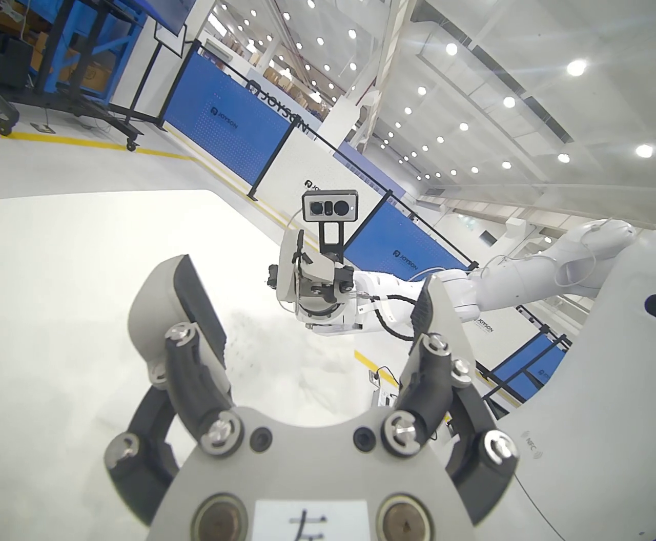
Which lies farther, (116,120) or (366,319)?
(116,120)

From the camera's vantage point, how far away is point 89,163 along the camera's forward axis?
58.33 inches

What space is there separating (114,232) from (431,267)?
3354 millimetres

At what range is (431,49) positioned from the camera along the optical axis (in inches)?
167.40

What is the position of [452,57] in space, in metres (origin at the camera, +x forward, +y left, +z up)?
(4.107, -2.378, 3.794)

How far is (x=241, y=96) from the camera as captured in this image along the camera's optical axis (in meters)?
2.743

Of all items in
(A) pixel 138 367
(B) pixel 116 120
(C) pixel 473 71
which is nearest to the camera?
(A) pixel 138 367

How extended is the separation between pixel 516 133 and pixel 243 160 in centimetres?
526.7

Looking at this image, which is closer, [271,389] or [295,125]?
[271,389]

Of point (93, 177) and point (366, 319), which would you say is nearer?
point (366, 319)

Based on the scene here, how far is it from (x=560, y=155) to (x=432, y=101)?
2763mm

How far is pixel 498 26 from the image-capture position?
10.189 feet

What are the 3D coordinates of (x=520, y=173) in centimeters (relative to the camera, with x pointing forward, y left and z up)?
(533.9, -458.9, 219.3)

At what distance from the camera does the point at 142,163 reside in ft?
6.370

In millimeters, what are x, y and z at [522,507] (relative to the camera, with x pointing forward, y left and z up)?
(268, -254, -298)

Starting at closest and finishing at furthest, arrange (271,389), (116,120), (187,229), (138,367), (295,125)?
1. (138,367)
2. (271,389)
3. (187,229)
4. (116,120)
5. (295,125)

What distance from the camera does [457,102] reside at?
15.850 feet

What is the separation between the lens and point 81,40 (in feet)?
5.139

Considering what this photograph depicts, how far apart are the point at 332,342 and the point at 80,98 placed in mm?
2565

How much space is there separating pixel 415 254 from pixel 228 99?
2.937 metres

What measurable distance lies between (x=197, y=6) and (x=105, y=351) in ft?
11.776

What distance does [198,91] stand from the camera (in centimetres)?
275.3

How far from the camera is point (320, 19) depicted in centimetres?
488.9
